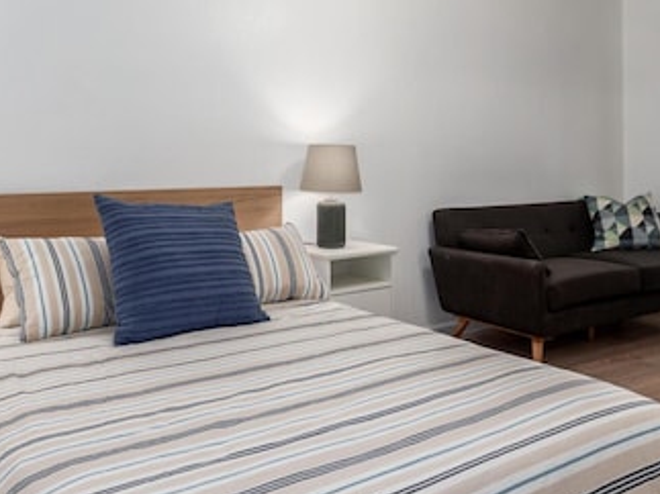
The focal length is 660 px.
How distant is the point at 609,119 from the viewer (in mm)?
5407

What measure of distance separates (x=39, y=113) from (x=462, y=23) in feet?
9.32

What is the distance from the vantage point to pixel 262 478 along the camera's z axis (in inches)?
52.0

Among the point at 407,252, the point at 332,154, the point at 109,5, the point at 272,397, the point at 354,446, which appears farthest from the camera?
the point at 407,252

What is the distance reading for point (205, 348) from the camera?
220 centimetres

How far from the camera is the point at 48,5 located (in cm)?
276

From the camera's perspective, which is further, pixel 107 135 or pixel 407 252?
pixel 407 252

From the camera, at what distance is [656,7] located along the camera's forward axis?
5164mm

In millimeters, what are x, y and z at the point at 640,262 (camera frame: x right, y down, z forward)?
(1908, 77, 4269)

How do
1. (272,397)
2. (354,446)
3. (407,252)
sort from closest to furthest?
(354,446)
(272,397)
(407,252)

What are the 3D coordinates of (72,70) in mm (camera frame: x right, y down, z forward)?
(-1172, -802, 2865)

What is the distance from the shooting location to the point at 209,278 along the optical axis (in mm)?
2425

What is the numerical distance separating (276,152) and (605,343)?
95.8 inches

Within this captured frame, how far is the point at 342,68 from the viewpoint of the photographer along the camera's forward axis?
3.82 meters

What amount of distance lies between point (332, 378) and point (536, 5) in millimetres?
3886

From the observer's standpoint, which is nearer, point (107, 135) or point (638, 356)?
point (107, 135)

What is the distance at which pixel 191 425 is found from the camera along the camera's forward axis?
1574mm

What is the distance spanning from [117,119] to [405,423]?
2.10m

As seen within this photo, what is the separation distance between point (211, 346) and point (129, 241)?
49cm

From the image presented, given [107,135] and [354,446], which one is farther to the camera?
[107,135]

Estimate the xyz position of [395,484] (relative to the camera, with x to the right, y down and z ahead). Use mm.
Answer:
(119, 445, 1323)

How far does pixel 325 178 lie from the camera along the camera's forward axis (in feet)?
11.5

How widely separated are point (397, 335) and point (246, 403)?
80 cm
